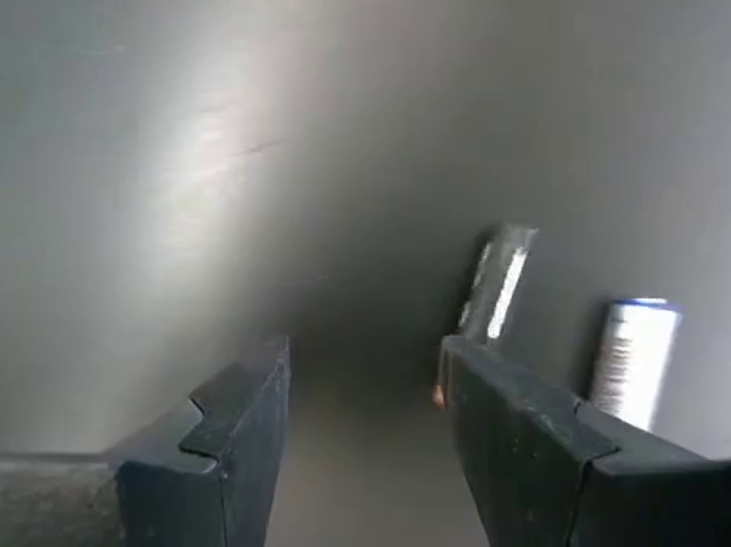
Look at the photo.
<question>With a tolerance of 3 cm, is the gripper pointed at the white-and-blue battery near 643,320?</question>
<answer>no</answer>
